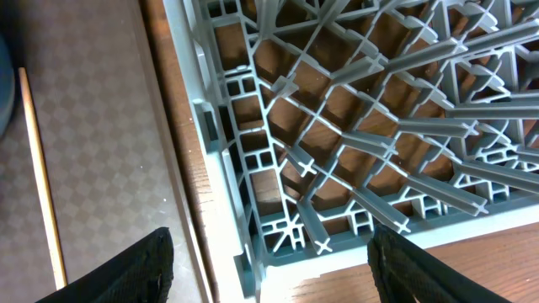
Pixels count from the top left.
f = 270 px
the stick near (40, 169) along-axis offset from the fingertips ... 15cm.
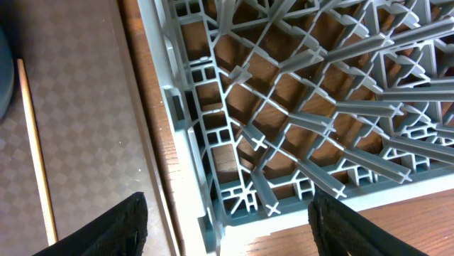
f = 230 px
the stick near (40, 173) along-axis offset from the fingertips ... 14cm.
